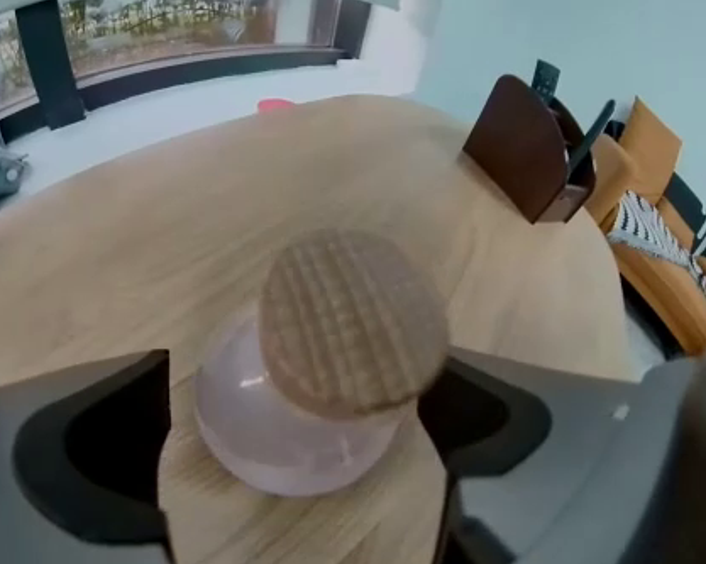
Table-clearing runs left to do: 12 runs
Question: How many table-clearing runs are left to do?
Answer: There are 12 runs left to do.

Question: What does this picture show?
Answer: A gripper is positioned around a pale, translucent round item and a tan ridged object above a wooden table, with a dark brown holder, a window and orange-brown seating in the background.

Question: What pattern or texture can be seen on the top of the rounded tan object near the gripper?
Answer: Ridged parallel lines

Question: Please tell me the depth of the table located at (97, 251) as seen from the camera. In centimeters, please. Return JSON.
Answer: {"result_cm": 11.9}

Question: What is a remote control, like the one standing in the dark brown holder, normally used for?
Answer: It is used to operate a device such as a television from a distance.

